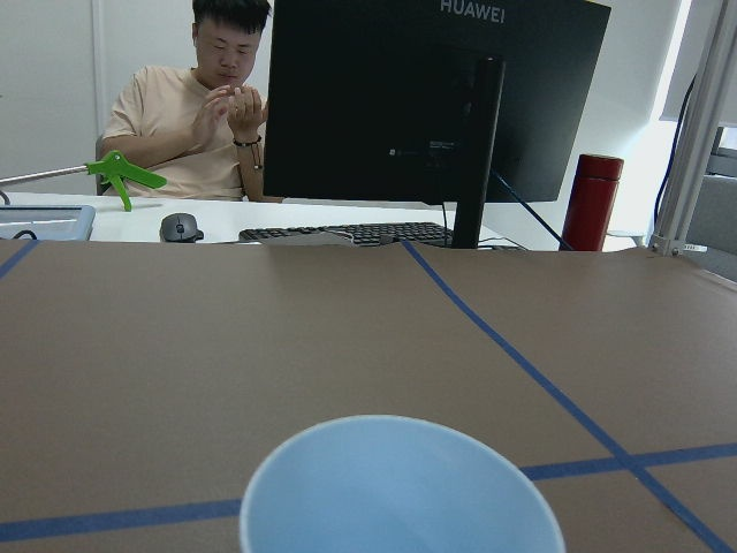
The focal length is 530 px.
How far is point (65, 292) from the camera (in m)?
0.43
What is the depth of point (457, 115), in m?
0.76
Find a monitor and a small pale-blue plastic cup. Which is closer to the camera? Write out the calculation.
Monitor: at (395, 95), depth ≈ 71.4 cm
Small pale-blue plastic cup: at (366, 483), depth ≈ 16.6 cm
Depths: 16.6 < 71.4
Answer: small pale-blue plastic cup
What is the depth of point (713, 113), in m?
0.67
